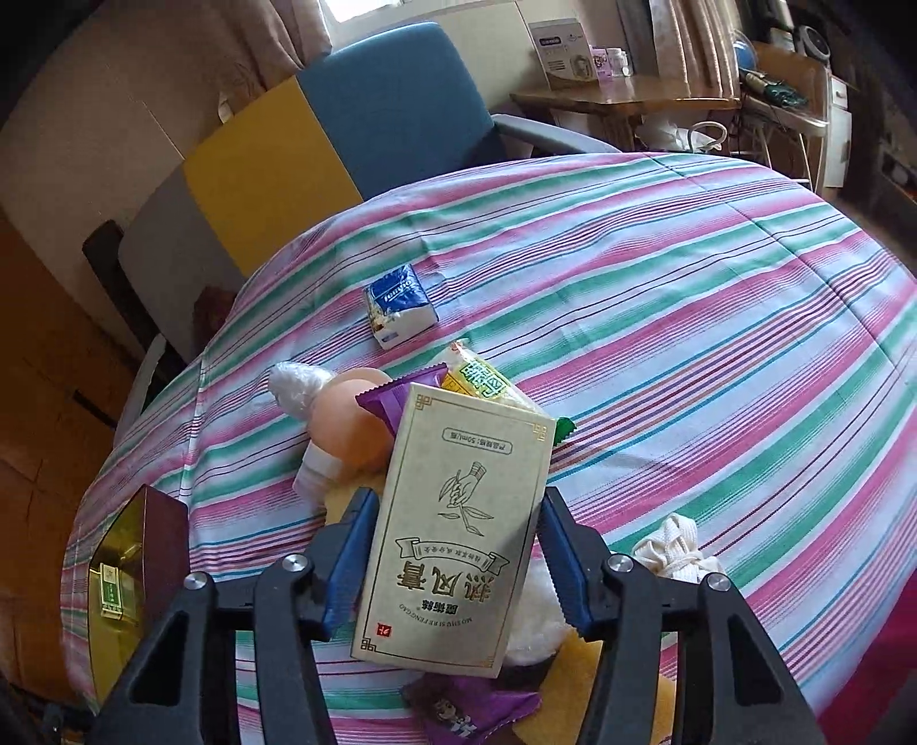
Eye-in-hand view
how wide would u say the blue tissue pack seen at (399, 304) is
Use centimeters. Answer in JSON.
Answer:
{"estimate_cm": 5.1}
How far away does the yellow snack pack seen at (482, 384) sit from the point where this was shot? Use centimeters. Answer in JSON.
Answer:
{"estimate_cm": 21.0}
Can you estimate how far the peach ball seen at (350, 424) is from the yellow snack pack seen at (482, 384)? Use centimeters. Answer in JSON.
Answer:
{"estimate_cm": 8.2}
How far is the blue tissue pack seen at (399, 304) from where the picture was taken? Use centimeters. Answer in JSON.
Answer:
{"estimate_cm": 27.6}
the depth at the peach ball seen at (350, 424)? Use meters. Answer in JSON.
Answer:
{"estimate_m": 0.202}
